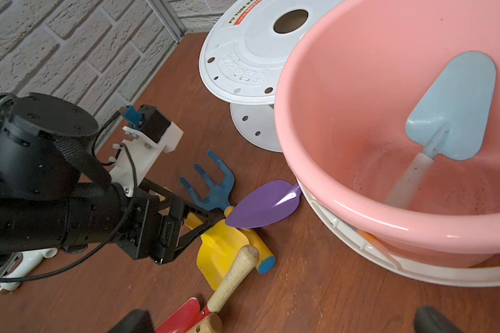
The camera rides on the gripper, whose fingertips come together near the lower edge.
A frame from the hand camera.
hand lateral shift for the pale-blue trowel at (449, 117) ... Right 157 mm
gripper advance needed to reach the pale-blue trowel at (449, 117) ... 192 mm
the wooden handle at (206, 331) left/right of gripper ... Left
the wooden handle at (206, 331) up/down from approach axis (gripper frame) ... Down 185 mm
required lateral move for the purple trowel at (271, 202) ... Left
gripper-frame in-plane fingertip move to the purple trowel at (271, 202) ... Left 20 mm, down 117 mm
